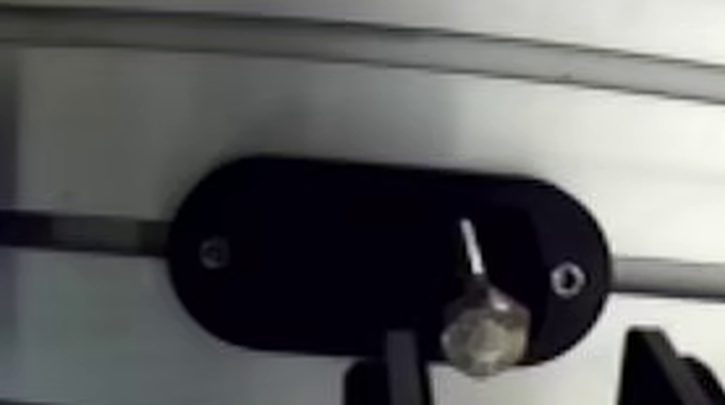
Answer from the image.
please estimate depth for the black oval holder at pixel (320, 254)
228mm.
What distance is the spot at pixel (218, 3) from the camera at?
230mm.
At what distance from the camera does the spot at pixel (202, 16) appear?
235mm.
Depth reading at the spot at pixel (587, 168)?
238mm.
